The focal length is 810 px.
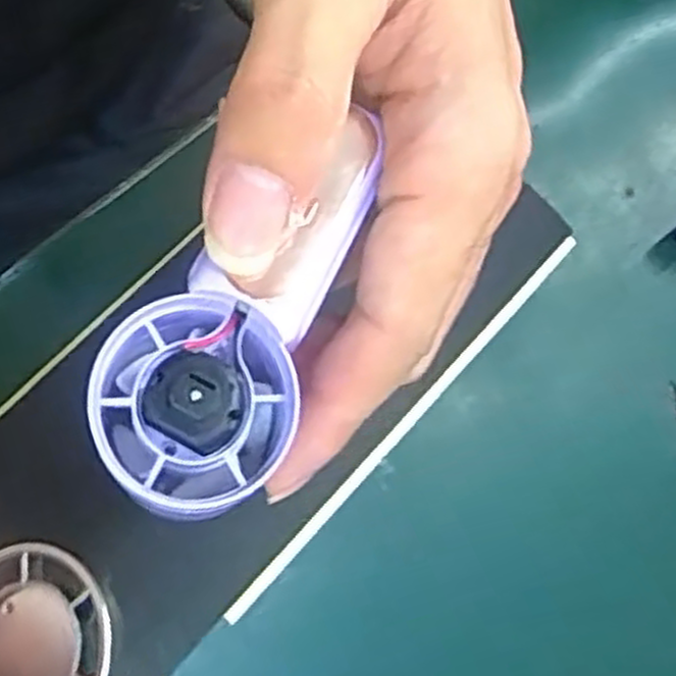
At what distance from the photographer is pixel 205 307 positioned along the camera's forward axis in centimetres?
16.5

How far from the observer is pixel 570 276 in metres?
0.36

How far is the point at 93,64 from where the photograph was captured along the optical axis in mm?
426

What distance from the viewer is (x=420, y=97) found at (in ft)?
0.55

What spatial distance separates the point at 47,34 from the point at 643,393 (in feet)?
1.08

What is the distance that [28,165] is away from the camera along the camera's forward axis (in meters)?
0.43

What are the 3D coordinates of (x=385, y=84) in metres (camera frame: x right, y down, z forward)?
(0.010, -0.057, 0.175)

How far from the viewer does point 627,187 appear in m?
0.36

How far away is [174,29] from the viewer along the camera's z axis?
0.46 meters

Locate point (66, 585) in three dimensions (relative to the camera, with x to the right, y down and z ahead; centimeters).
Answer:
(-5.7, 4.9, 17.2)

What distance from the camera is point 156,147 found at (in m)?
0.47

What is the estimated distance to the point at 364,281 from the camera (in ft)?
0.58

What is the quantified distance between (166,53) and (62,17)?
7.6 centimetres

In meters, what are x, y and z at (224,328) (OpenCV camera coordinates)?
(-0.024, -0.003, 0.167)
